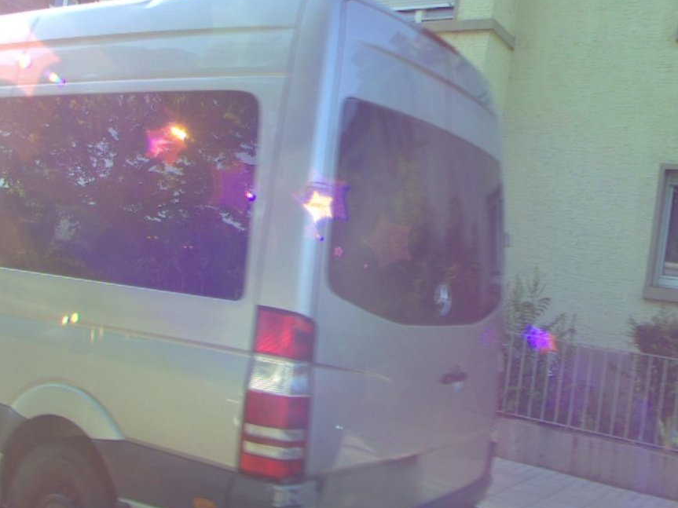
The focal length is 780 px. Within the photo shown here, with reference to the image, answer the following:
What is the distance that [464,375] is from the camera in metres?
3.57

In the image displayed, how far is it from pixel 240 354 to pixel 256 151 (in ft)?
2.34

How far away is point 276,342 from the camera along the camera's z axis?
2.71 meters

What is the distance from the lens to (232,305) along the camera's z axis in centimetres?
277

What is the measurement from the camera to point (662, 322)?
7.47m

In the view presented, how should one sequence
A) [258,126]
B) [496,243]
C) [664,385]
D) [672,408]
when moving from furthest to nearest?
[672,408]
[664,385]
[496,243]
[258,126]

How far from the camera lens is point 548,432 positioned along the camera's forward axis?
6.64 metres

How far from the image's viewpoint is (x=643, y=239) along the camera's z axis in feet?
30.4

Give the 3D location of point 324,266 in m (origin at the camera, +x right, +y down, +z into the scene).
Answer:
(-0.05, 0.04, 2.72)

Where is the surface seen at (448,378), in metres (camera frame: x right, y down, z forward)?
(0.49, 0.54, 3.42)

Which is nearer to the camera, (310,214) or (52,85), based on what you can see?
(310,214)

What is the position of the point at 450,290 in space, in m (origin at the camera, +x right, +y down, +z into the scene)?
(0.52, 0.16, 3.53)

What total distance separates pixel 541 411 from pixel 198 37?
16.8ft

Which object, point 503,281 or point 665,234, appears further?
point 665,234

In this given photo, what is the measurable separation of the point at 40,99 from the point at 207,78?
1.00 meters

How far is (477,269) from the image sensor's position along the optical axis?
143 inches

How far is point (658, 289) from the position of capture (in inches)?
362

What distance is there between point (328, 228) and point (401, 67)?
0.77 m

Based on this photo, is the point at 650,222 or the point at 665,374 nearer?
the point at 665,374

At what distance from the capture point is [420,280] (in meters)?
3.25

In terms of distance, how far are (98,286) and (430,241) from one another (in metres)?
1.36

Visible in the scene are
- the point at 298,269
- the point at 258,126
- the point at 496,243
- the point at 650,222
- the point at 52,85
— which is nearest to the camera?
the point at 298,269

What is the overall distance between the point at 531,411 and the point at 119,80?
4.92 m
